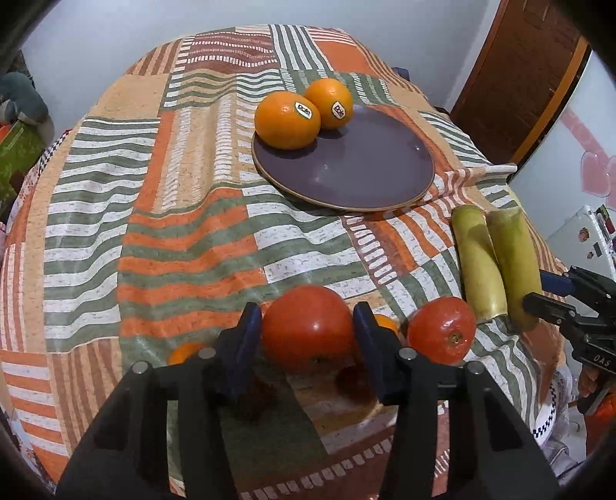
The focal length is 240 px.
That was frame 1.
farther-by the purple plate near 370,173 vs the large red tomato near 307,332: 12 centimetres
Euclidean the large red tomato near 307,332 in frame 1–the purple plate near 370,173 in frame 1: 18 centimetres
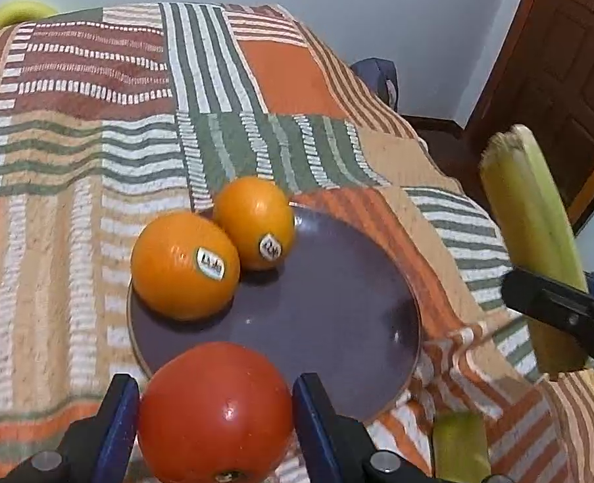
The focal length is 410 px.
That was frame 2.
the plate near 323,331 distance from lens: 27 centimetres
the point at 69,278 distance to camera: 23 centimetres
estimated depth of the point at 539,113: 169 centimetres
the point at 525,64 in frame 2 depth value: 167 centimetres
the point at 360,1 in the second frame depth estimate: 138 centimetres
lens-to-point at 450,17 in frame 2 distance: 161 centimetres
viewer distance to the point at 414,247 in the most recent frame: 36 centimetres
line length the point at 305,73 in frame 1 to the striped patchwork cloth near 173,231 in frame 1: 36 centimetres
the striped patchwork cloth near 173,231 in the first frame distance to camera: 17 centimetres
